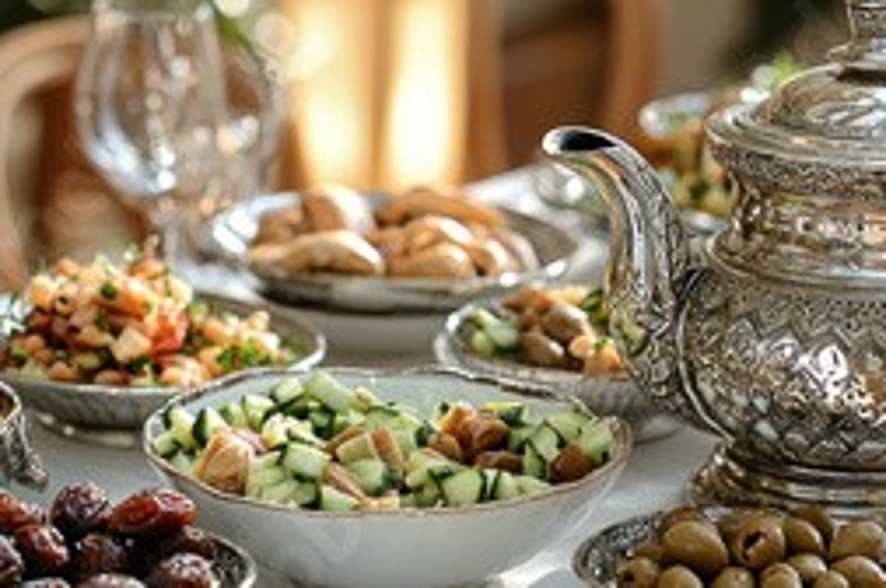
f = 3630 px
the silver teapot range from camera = 5 ft.
